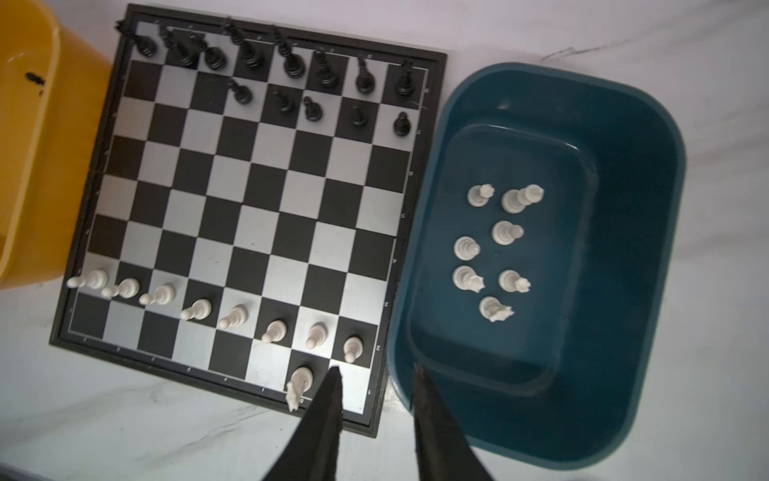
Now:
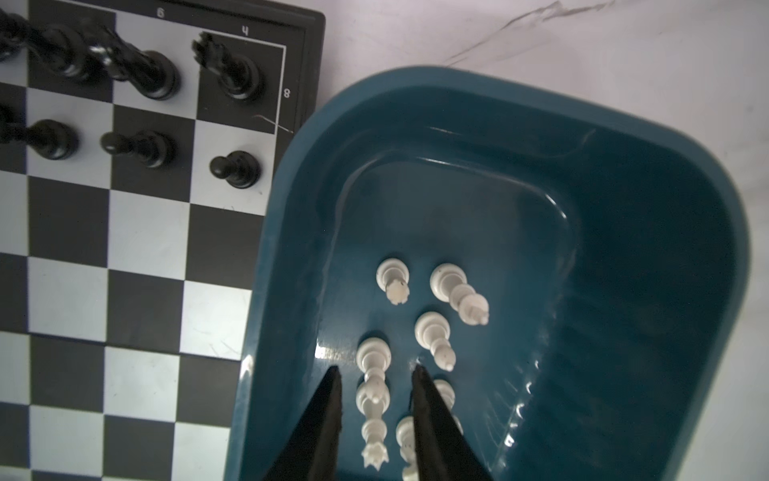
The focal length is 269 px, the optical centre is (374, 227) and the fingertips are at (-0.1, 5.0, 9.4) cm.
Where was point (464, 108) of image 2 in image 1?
[525, 84]
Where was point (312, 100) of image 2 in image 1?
[439, 93]
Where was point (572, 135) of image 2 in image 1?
[582, 95]
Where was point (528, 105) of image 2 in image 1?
[557, 77]
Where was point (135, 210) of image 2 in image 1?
[344, 147]
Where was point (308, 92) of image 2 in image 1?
[437, 90]
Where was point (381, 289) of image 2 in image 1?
[470, 202]
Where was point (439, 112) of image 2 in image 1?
[512, 88]
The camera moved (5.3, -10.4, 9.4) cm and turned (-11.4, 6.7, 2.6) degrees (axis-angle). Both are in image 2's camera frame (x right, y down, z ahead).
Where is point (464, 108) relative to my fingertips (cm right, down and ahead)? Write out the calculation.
Same point in image 1: (525, 84)
Lens distortion: small, but non-square pixels can throw off triangulation
Depth by eye ≈ 9.1 cm
Right of the camera ≈ 3.0 cm
Down from the camera ≈ -3.8 cm
From the fingertips = (right, down, depth) − fingertips = (3.0, -3.8, 9.1) − (-0.1, 5.0, 9.4) = (3.1, -8.8, -0.3) cm
Between the fingers? no
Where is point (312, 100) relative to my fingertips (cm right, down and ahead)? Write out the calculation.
Same point in image 1: (439, 93)
Lens distortion: small
Without the rotation = (439, 93) rotated by (11.4, -6.7, -2.6) degrees = (405, 19)
Shift in x = 405 − 312 = 93 px
Pixels from centre = 405 − 374 = 31 px
Depth = (focal length × move right − pixels from centre × move ahead) ÷ shift = (269 × 5.3 − 31 × 9.4) ÷ 93 = (1425.7 − 291.4) ÷ 93 = 1134.3 ÷ 93 = 12.2 cm
Right of the camera ≈ -2.8 cm
Down from the camera ≈ -5.4 cm
From the fingertips = (right, down, depth) − fingertips = (-2.8, -5.4, 12.2) − (-0.1, 5.0, 9.4) = (-2.7, -10.4, 2.8) cm
Between the fingers? no
